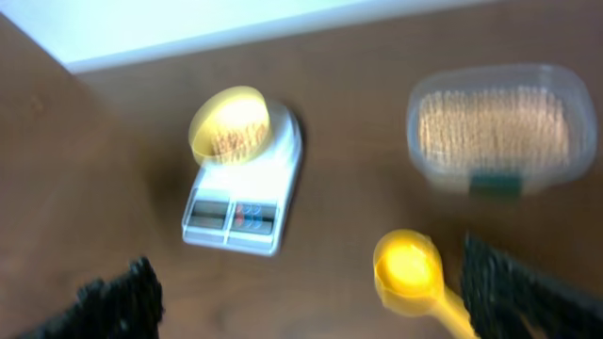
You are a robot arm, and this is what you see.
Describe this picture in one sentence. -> A blurry view looks down on a brown surface holding a white kitchen scale with a yellow bowl of grain-like pieces on it, a clear container of similar pieces, and a yellow scoop, with dark gripper tips at the bottom edge.
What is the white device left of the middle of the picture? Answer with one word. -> Scale
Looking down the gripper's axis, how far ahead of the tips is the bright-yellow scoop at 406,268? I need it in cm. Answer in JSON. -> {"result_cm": 16.7}
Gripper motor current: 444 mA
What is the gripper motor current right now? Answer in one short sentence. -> The gripper motor current is 444 mA.
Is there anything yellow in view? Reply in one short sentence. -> Yes, there is something yellow in view.
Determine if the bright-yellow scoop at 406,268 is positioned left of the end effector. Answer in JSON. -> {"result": false}
